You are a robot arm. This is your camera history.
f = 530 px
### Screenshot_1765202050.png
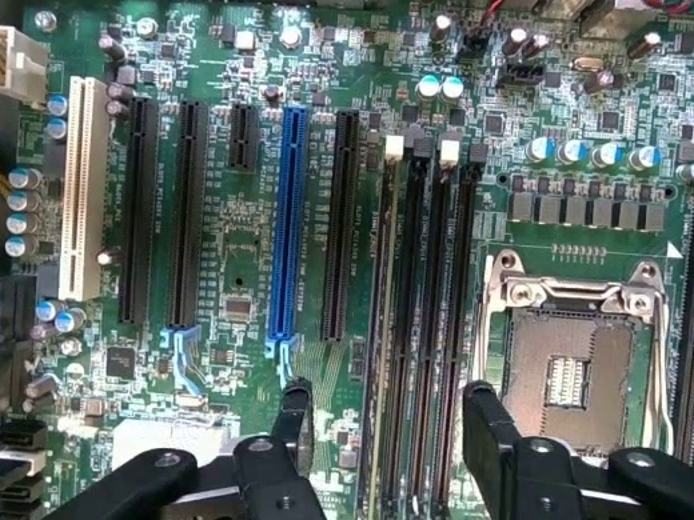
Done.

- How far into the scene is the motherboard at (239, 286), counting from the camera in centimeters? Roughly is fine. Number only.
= 21
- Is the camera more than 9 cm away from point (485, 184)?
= yes
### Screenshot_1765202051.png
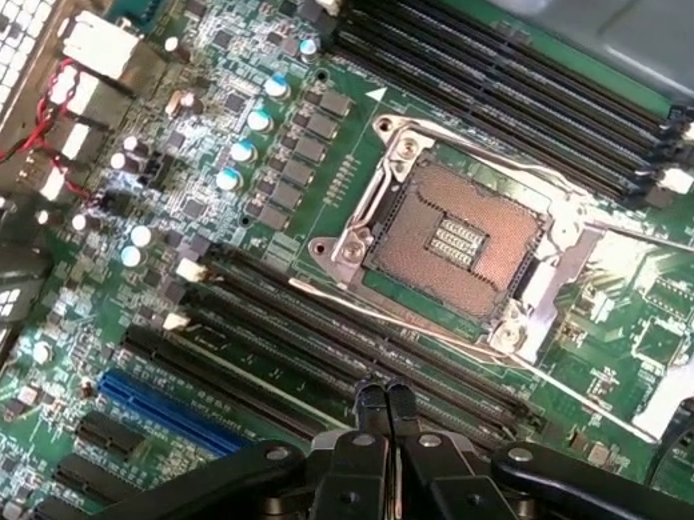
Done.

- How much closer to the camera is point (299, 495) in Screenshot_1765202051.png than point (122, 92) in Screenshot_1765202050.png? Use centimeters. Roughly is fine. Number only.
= 10
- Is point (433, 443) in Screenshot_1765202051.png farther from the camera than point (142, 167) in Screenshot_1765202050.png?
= no
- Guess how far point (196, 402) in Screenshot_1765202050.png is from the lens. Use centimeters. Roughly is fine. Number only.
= 22
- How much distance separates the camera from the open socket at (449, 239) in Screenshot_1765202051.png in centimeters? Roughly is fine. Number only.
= 21
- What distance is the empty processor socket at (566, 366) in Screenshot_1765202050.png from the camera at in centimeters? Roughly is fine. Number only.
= 21
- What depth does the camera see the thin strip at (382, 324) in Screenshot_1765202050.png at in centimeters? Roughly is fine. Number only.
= 21
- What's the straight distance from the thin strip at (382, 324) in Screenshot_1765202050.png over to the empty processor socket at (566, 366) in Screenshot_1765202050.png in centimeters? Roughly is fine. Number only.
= 8
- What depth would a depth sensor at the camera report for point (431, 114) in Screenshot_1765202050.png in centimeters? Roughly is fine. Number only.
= 21
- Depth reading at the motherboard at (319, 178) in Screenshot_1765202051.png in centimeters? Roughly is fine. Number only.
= 21
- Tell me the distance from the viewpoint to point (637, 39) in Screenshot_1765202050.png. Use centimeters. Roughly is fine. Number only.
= 20
